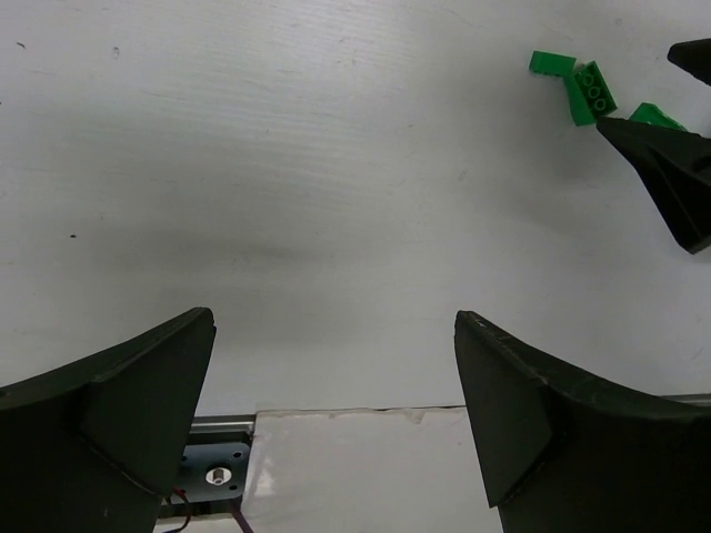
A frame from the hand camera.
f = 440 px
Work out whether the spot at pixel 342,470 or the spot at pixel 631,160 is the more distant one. spot at pixel 342,470
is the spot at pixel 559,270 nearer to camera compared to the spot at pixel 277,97 no
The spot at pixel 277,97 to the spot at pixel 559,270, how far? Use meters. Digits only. 0.246
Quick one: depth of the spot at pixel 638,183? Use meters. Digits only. 0.312
